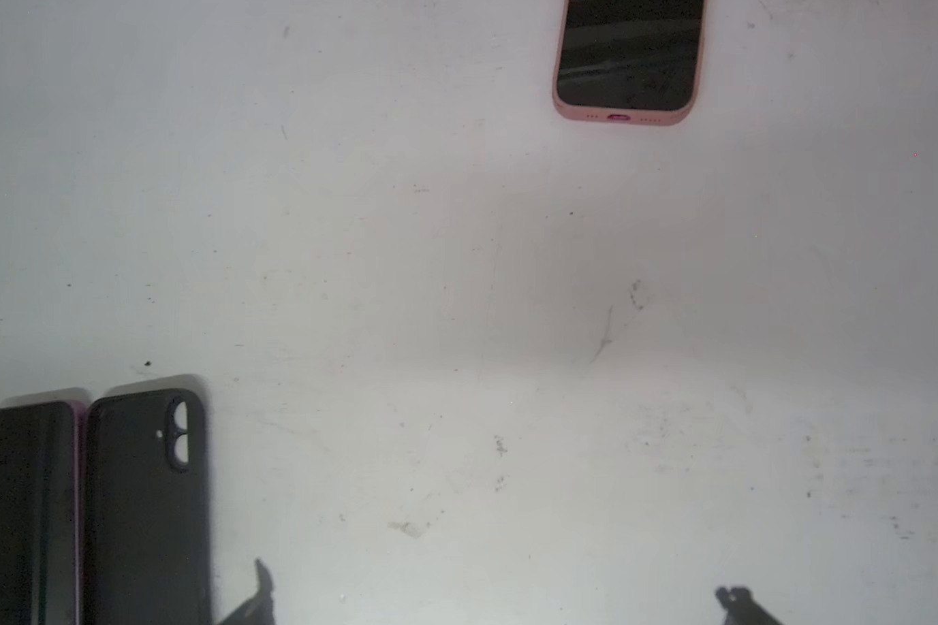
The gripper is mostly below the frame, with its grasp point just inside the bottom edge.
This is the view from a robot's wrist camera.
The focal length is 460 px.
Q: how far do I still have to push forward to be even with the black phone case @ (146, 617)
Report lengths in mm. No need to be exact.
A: 103
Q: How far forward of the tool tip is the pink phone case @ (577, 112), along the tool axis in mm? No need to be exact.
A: 216
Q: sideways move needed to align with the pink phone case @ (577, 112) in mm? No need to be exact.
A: right: 45
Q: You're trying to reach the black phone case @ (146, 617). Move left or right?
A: left
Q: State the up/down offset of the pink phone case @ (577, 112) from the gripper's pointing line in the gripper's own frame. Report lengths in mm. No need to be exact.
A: up: 89
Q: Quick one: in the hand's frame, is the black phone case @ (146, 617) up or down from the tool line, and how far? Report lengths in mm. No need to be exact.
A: down: 143
